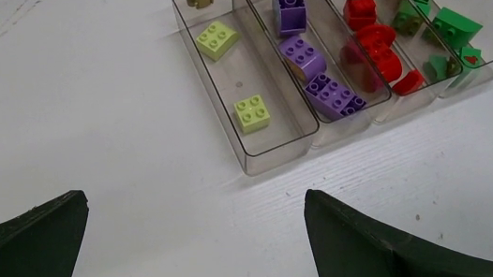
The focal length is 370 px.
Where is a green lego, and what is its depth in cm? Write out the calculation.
Location: (217, 39)
Edge pixels: (203, 53), (229, 27)
Size in pixels = √((229 − 203)² + (53 − 27)²) = 37 px
Real size ≈ 4.5 cm
Distance = focal length × real size / size in pixels = 370 × 4.5 / 37 = 45.0 cm
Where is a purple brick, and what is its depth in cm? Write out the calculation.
Location: (289, 2)
Edge pixels: (275, 12), (306, 12)
Size in pixels = 306 − 275 = 31 px
Real size ≈ 3.6 cm
Distance = focal length × real size / size in pixels = 370 × 3.6 / 31 = 43.0 cm
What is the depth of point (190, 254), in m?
0.376
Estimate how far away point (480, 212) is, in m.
0.365
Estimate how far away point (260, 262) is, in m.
0.367
